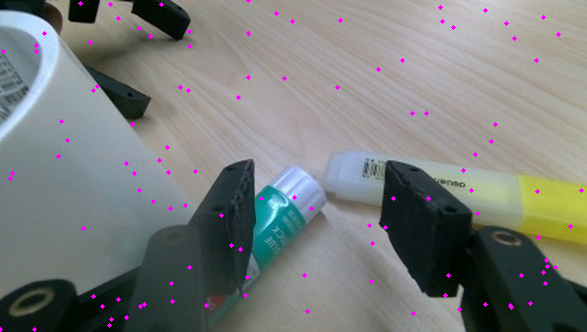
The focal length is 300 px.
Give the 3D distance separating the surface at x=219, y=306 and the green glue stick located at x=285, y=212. About 4.4 cm
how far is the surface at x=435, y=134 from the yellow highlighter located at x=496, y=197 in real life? About 5.2 cm
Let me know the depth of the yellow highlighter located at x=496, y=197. About 12.4 cm
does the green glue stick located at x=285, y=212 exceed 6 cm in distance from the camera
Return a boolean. True
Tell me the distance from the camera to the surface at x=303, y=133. About 17.7 cm
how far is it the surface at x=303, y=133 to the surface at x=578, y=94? About 15.7 cm
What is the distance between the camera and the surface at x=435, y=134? About 16.5 cm
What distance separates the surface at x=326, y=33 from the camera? About 23.1 cm
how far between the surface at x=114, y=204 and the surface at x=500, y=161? About 17.1 cm
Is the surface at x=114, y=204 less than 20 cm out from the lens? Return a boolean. True
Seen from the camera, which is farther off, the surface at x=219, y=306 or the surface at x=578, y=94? The surface at x=578, y=94
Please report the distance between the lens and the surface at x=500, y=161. About 15.2 cm
